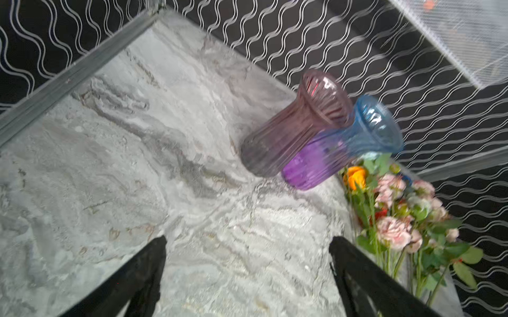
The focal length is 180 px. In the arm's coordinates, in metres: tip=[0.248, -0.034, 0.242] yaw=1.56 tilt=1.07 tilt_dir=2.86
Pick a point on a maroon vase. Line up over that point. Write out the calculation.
Maroon vase: pixel (330, 101)
Where the gripper would land: (183, 258)
Offset right in the picture ≈ 0.157 m
Offset up in the picture ≈ 0.201 m
Picture right, in the arm's axes = (cos(yaw), sin(yaw)) = (cos(1.56), sin(1.56)) = (0.011, 1.000)
Picture up, in the arm's axes = (-sin(yaw), cos(yaw)) = (-1.000, 0.011)
Move = offset right · picture right + offset up · picture up = 0.157 · (0.011, 1.000) + 0.201 · (-1.000, 0.011) = (-0.199, 0.159) m
New position = tip + move = (0.248, -0.034) + (-0.199, 0.159) = (0.049, 0.125) m
Distance to move = √((-0.199)² + 0.159²) = 0.255 m
Already lined up (within 0.02 m)? 0.255 ≥ 0.02, so no
